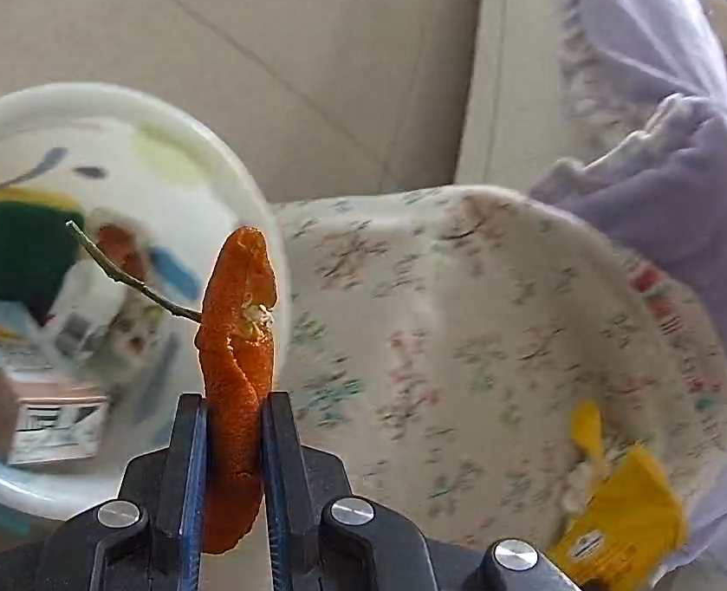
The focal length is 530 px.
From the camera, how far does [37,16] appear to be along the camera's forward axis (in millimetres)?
457

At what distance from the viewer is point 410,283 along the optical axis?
12.23 inches

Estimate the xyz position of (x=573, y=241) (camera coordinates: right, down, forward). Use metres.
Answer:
(0.154, -0.037, 0.365)

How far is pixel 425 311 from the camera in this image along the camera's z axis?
0.313m

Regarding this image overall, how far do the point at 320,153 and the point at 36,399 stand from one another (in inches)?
22.98

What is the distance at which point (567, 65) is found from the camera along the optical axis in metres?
0.612

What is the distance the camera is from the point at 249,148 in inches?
25.17

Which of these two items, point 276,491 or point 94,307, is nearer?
point 276,491

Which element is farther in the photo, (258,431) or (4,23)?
(4,23)

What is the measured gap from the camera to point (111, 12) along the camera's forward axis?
20.51 inches

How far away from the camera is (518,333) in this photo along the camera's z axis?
386 millimetres

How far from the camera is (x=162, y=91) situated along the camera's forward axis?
0.562m

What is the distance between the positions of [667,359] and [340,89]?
592 millimetres

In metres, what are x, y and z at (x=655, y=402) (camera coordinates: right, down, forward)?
(0.263, 0.093, 0.413)

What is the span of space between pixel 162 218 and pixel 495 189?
22.2 cm

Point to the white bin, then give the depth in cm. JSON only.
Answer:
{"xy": [71, 289], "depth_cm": 28.2}

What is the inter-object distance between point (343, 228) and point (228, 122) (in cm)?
34.4

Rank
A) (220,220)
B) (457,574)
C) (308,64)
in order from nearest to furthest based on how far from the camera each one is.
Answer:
(457,574)
(220,220)
(308,64)
